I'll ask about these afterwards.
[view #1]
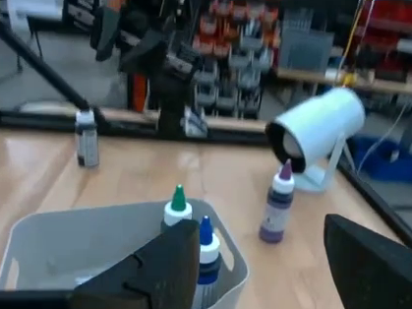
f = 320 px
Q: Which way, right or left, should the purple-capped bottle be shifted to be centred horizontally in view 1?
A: left
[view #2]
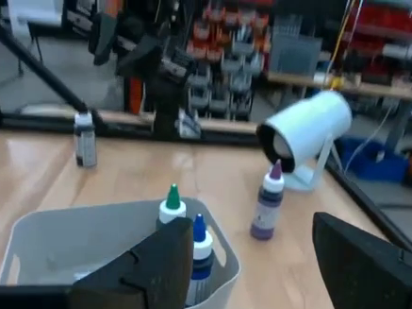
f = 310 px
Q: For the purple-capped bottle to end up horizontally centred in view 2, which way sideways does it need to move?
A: left
